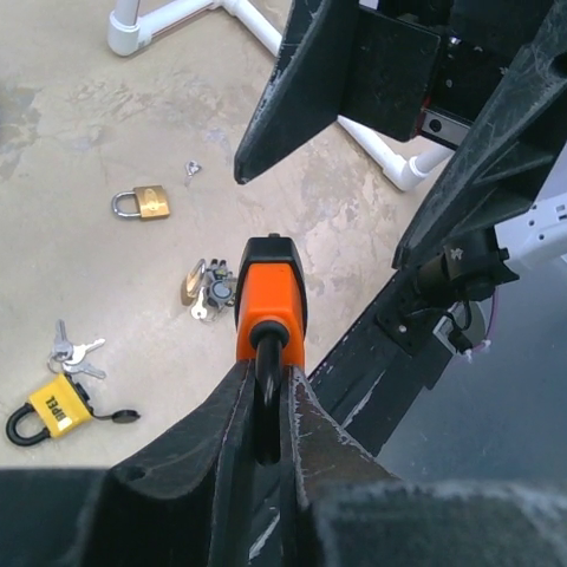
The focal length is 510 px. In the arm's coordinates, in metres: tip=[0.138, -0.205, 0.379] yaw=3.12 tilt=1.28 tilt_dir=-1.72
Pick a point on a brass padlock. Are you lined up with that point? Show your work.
Brass padlock: at (151, 197)
Spot straight below the gripper: (124, 463)
Gap right in the picture ≈ -0.008 m (measured in the arm's xy plane; from this camera angle, the point appears right of the landing spot)
Gap up in the picture ≈ 0.273 m
Picture right, in the arm's axes = (cos(yaw), sin(yaw)) = (cos(3.12), sin(3.12)) = (-1.000, 0.022)
Picture up, in the arm's axes = (-sin(yaw), cos(yaw)) = (-0.022, -1.000)
Move = gap right · picture right + gap up · picture up = -0.008 · (-1.000, 0.022) + 0.273 · (-0.022, -1.000) = (0.002, -0.273) m
Goal = tip + move = (0.138, -0.205) + (0.002, -0.273) = (0.140, -0.478) m
Distance to move = √(0.002² + (-0.273)²) = 0.273 m
Lined up (within 0.02 m)? 0.273 ≥ 0.02, so no
